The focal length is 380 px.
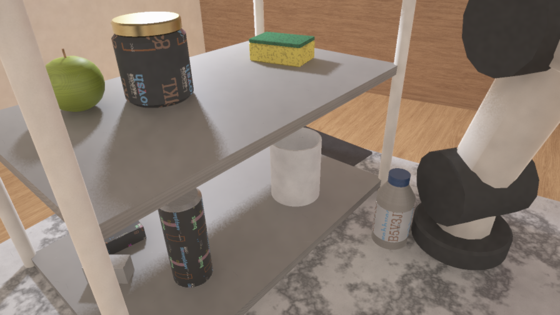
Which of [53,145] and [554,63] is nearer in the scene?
[53,145]

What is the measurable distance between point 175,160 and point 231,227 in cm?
26.8

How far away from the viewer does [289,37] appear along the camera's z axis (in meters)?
0.62

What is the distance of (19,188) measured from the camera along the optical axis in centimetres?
219.3

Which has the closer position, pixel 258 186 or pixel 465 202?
pixel 465 202

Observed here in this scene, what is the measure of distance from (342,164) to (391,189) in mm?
227

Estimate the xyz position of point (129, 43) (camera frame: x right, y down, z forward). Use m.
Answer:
(-0.167, -0.127, 0.421)

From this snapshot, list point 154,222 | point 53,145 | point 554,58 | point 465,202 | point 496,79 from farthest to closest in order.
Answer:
point 154,222 > point 465,202 > point 496,79 > point 554,58 > point 53,145

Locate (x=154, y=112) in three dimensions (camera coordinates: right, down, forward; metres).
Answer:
(-0.150, -0.054, 0.454)

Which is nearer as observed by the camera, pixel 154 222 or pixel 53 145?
pixel 53 145

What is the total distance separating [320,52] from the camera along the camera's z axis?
67.2 cm

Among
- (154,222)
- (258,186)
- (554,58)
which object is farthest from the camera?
(258,186)

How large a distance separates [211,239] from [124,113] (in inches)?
9.13

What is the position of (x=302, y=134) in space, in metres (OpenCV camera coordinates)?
(0.039, -0.040, 0.664)

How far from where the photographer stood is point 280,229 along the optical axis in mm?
593

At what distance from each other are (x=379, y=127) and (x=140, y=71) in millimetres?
2534

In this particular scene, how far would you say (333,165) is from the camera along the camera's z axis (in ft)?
2.48

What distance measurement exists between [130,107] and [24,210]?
6.452ft

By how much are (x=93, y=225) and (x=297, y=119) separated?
24.2 centimetres

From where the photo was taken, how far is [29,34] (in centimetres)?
20.0

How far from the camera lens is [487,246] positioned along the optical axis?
52.5 cm

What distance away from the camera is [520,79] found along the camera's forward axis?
1.285 feet

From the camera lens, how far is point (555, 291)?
500 millimetres
